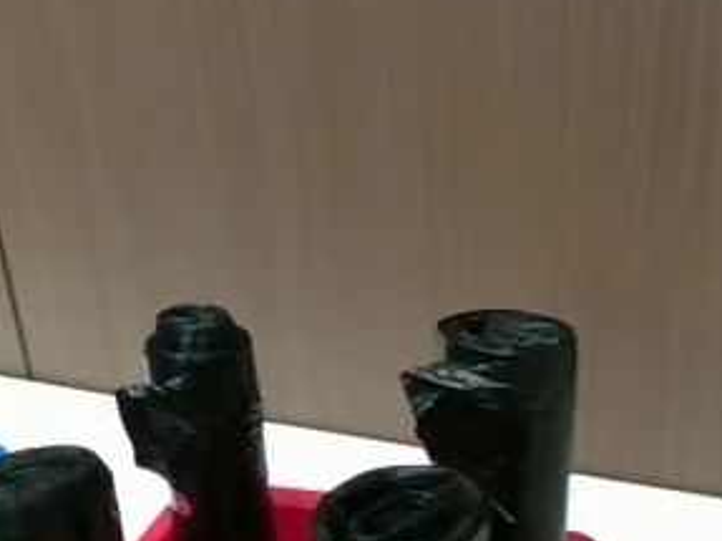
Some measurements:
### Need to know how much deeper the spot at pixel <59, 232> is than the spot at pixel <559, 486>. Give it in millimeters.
301

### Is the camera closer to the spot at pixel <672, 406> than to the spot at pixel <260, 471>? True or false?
False

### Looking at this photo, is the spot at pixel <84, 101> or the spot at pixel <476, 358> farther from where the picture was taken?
spot at pixel <84, 101>

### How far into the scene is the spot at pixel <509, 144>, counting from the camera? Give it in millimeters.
498

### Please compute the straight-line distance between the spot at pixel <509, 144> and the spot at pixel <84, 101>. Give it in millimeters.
255

